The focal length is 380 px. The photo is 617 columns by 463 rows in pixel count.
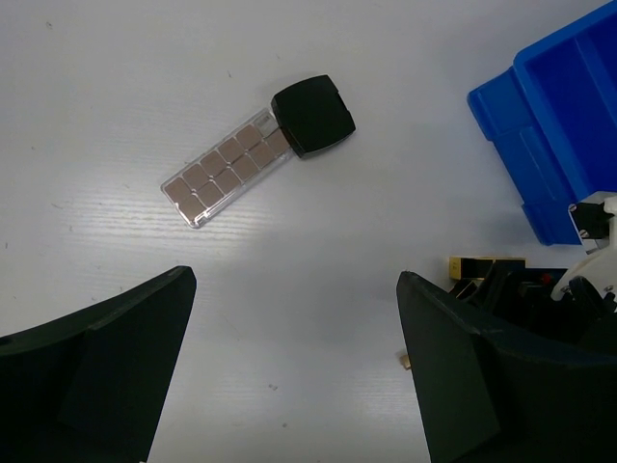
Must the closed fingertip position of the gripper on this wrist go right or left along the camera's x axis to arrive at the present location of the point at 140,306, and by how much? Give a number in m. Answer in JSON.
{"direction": "left", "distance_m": 0.041}

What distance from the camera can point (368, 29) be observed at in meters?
0.39

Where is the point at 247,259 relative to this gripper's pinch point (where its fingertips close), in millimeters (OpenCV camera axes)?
(-53, 7, 219)

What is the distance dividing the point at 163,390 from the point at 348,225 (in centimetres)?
28.1

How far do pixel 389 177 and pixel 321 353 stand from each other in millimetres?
191

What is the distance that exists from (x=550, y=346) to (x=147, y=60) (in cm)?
39.5

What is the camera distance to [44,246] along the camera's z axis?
1.125 feet

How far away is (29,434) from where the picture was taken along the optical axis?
0.220 ft

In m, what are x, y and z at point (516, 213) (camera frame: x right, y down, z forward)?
(0.226, -0.023, 0.410)

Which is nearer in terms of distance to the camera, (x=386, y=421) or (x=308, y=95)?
(x=308, y=95)

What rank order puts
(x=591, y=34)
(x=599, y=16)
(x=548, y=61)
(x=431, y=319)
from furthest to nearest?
(x=591, y=34) > (x=548, y=61) > (x=599, y=16) > (x=431, y=319)

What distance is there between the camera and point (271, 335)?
1.214 feet

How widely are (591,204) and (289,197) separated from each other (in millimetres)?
242

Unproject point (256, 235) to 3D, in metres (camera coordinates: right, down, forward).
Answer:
(-0.050, 0.001, 0.370)

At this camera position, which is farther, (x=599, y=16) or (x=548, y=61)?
(x=548, y=61)

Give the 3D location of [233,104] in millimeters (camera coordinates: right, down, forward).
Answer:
(-73, -127, 369)

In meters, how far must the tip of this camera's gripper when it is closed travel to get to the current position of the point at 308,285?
0.23

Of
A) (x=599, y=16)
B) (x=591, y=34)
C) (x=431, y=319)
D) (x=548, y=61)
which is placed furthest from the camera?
(x=591, y=34)

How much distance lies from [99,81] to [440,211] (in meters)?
0.36

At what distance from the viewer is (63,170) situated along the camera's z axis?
1.136ft

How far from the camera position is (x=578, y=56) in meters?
0.36

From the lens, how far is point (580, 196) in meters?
0.33

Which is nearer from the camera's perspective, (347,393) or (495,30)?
(347,393)

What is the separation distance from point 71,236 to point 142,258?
0.07m

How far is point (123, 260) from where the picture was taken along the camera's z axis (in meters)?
0.35

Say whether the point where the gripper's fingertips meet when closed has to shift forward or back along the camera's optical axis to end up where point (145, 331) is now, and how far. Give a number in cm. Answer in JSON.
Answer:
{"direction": "back", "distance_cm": 4.1}

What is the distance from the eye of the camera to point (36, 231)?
1.122ft
